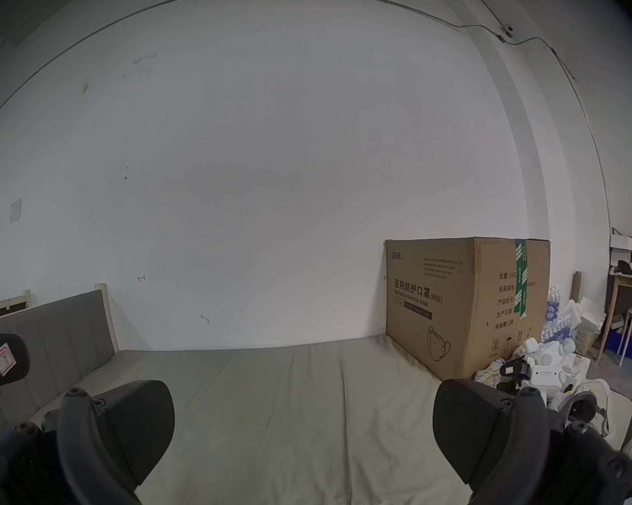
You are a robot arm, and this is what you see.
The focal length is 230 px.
Operator: between pixel (411, 124) and pixel (199, 292) which is further from camera
Robot: pixel (411, 124)
Operator: Camera-wise, pixel (283, 272) or pixel (249, 474), which is closer?
Robot: pixel (249, 474)
Operator: Pixel (178, 220) is how far from the camera? Answer in inches.
Robot: 38.7 in
Operator: How far back from the lens is pixel (470, 369)? Answer in inches.
Robot: 22.7 in
Operator: Compute the depth of pixel (240, 292) in camera coordinates. Answer in inches.
Robot: 41.0 in
